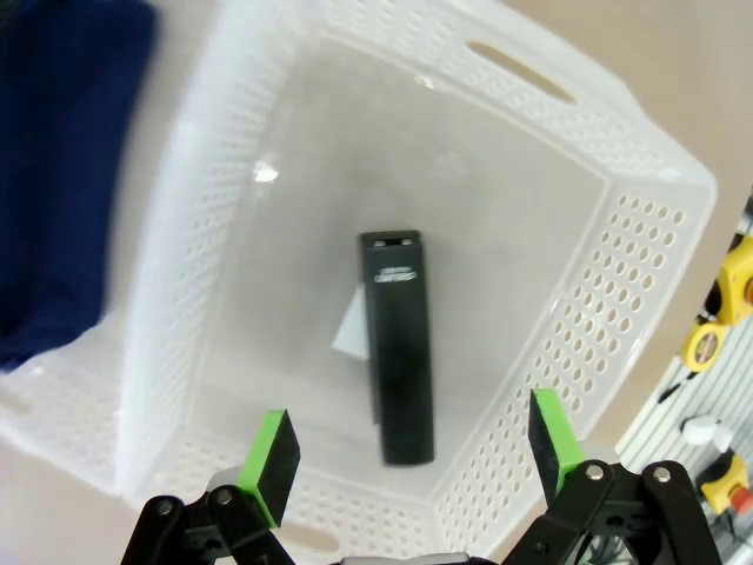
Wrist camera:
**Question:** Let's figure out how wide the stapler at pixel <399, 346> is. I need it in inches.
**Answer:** 1.1

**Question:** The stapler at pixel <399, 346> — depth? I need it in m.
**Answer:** 0.198

